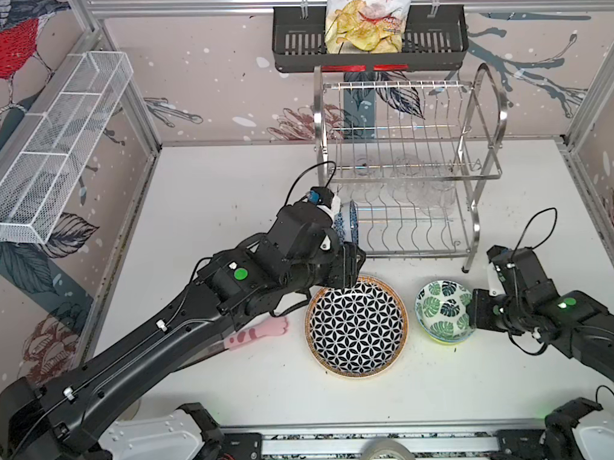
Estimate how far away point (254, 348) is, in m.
0.867
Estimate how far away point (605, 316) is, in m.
0.576
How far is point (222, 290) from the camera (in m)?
0.500
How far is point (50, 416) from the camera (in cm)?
39.6
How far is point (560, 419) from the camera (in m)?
0.659
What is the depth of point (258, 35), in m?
1.029
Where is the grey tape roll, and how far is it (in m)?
(368, 450), 0.720 m
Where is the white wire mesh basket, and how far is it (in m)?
(27, 200), 0.718 m
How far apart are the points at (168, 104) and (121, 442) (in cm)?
87.5
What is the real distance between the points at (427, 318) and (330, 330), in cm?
19.4
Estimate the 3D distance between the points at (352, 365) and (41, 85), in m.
0.796
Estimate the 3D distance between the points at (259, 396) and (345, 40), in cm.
70.8
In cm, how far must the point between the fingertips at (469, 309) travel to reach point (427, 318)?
8.3
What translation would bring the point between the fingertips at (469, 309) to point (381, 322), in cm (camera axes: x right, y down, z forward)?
-17.0, 3.3, 2.0
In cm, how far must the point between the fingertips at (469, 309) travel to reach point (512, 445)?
23.2
